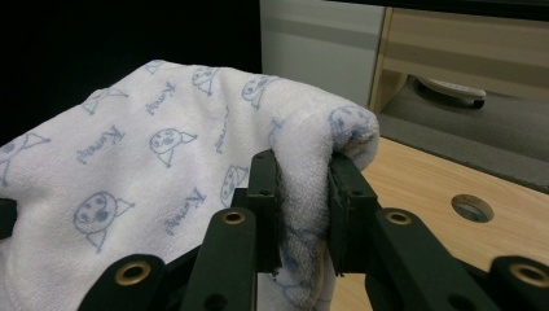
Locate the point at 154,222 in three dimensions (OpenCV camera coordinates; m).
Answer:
(-0.054, 0.031, 0.128)

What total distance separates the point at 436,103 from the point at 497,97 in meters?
0.38

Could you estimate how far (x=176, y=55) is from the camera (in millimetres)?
1198

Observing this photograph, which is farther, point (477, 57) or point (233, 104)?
point (477, 57)

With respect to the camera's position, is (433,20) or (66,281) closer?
(66,281)

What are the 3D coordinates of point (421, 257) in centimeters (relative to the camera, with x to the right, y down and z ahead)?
(2.9, 2.0, 5.6)

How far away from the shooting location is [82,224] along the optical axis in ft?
0.41

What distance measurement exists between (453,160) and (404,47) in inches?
21.97

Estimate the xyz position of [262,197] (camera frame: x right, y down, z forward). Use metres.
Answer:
(-0.003, 0.011, 0.076)

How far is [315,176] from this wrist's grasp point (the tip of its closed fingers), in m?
0.02

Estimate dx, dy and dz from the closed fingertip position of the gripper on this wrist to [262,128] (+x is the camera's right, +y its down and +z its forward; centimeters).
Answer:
(-1.4, -1.7, 0.5)

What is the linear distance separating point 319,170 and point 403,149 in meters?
0.44

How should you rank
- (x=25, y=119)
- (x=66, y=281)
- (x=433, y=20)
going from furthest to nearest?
(x=433, y=20) → (x=25, y=119) → (x=66, y=281)

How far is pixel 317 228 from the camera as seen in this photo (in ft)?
0.29

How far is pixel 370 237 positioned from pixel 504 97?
7.026ft

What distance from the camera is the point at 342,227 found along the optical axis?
76 millimetres

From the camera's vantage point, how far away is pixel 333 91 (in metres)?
1.55

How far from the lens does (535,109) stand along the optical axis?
61.80 inches

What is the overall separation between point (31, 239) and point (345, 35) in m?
1.43

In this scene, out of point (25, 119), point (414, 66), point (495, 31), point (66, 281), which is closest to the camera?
point (66, 281)

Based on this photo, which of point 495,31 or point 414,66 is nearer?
point 495,31

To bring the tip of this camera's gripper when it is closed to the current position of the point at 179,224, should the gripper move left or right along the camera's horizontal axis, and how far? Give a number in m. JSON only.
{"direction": "left", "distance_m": 0.051}

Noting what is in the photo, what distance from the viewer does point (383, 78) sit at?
4.718 feet

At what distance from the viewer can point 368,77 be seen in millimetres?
1396

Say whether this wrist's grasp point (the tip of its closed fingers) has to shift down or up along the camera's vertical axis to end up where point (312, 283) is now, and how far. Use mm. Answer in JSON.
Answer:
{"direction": "down", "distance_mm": 34}

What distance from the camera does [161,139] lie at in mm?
161

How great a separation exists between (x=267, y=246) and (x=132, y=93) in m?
0.14
